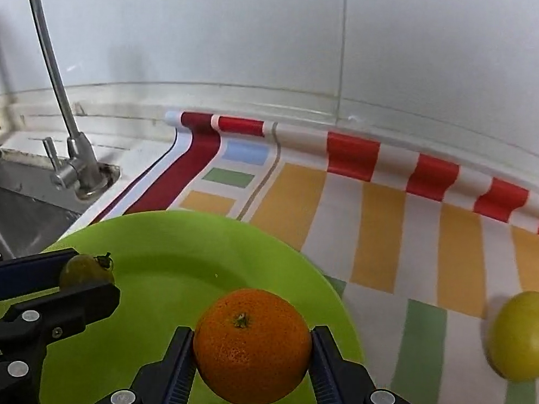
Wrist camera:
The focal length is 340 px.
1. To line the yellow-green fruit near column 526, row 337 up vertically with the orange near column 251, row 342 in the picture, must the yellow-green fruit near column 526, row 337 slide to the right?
No.
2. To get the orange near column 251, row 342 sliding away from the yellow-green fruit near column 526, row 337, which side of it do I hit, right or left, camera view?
Right.
